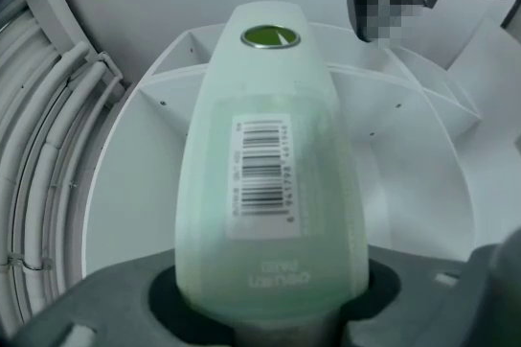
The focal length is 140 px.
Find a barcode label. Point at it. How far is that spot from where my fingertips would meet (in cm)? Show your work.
Where the fingertips would meet: pixel (287, 237), depth ≈ 11.0 cm
Barcode label: pixel (261, 198), depth ≈ 7.2 cm
Forward = object depth - fingertip depth = 7.2 - 11.0 = -3.8 cm
Right of the fingertips ≈ -1.6 cm
Down from the fingertips ≈ -3.9 cm
Straight-line distance = √(forward² + right² + down²) = √((-3.8)² + (-1.6)² + (-3.9)²) = 5.7 cm
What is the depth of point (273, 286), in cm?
6.0
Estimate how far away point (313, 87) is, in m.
0.10
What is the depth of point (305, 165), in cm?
7.9
